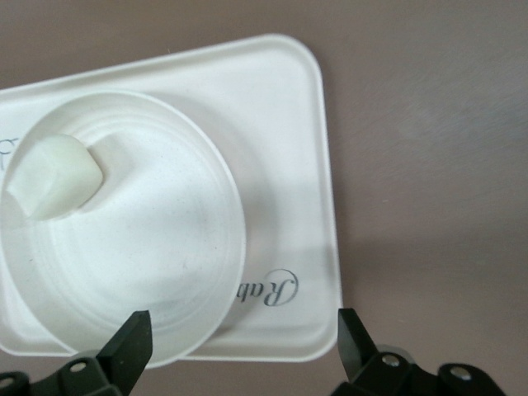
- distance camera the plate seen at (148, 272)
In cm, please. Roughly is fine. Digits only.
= 25
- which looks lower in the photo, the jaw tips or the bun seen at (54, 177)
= The jaw tips.
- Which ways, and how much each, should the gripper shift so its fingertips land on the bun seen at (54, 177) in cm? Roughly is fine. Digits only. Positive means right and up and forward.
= [-13, +7, +6]
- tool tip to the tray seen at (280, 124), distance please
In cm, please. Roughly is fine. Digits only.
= 12
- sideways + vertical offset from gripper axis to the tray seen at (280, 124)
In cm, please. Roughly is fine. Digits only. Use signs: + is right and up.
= [+2, +10]
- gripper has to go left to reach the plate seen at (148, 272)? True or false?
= True.
